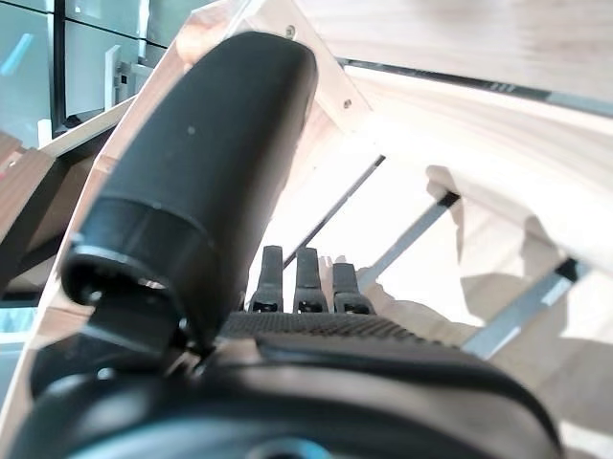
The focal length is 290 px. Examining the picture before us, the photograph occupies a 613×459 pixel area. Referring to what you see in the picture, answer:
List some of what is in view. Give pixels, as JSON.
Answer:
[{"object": "slatted crate", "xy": [479, 125]}]

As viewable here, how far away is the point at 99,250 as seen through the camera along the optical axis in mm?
48
